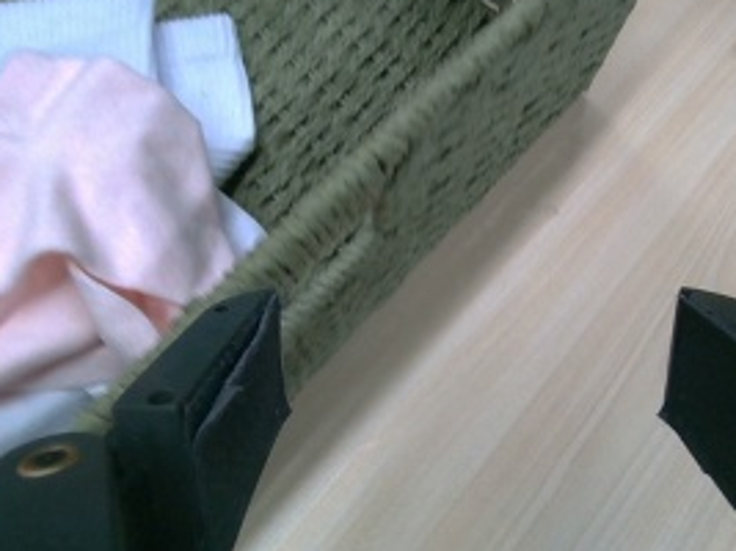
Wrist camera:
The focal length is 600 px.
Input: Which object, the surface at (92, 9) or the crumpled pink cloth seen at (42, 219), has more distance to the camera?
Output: the surface at (92, 9)
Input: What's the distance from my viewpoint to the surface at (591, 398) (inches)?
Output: 9.1in
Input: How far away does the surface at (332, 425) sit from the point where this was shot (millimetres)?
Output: 223mm
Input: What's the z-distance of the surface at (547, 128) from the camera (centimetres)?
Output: 26.0cm
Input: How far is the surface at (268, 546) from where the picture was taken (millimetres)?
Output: 209mm
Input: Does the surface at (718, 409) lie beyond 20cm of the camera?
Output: no
